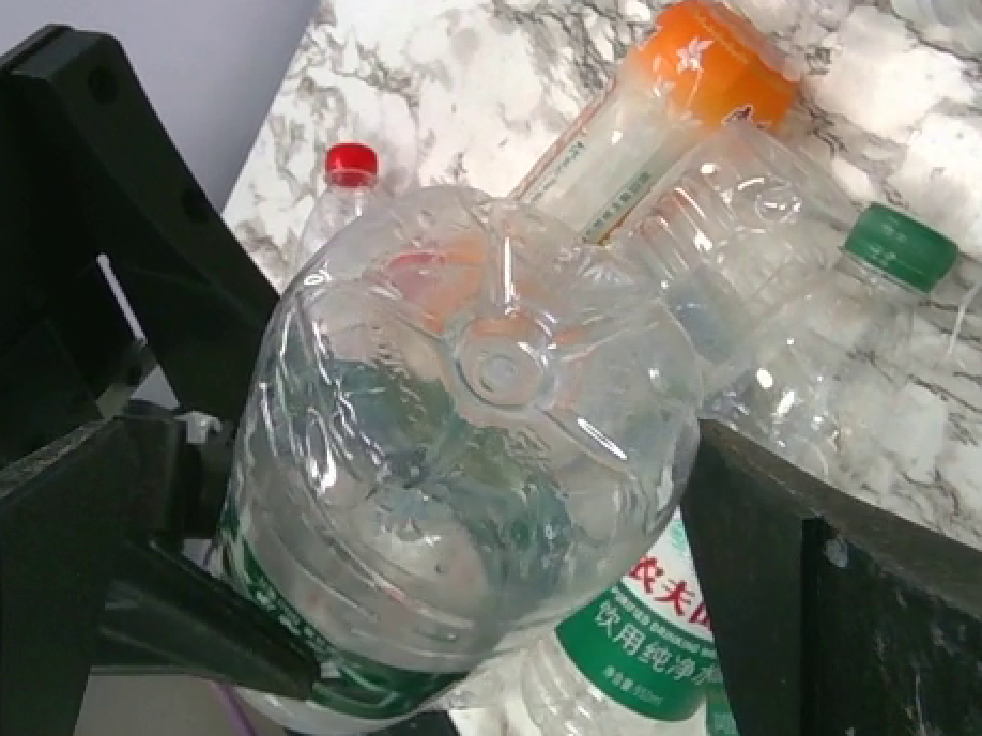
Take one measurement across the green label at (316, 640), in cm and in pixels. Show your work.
True size ≈ 4.4 cm
Edge pixels: (225, 579), (417, 708)
Apparent size = √((417 - 225)² + (708 - 579)²) = 231 px
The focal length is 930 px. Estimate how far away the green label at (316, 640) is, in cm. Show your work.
Depth = focal length · true size / apparent size = 930 · 4.4 / 231 = 17.7 cm
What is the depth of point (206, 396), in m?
0.233
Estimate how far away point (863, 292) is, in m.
0.337
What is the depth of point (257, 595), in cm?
17.2
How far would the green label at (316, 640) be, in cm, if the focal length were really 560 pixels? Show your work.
Depth = focal length · true size / apparent size = 560 · 4.4 / 231 = 10.7 cm
